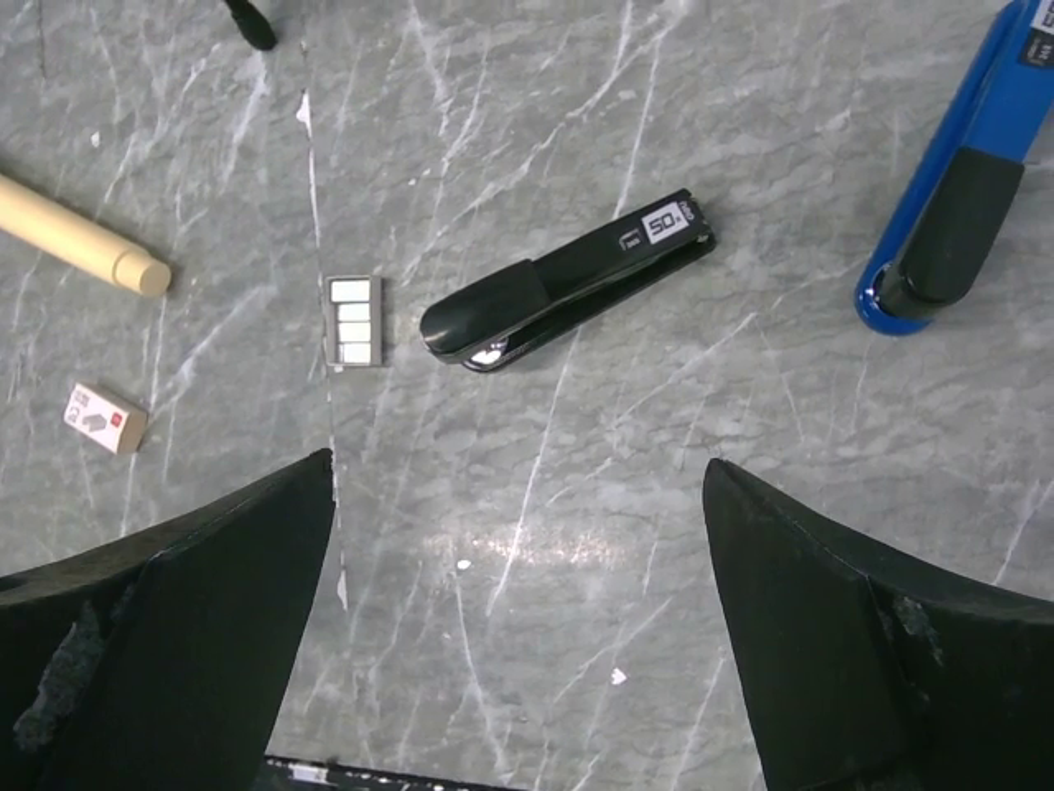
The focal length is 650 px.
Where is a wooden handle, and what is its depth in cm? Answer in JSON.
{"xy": [83, 236], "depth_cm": 42.4}
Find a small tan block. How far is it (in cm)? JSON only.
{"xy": [104, 417], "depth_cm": 44.2}
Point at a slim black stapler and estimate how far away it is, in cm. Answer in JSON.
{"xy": [568, 289], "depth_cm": 30.4}
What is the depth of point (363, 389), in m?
0.398
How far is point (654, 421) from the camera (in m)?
0.345
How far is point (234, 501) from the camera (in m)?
0.112
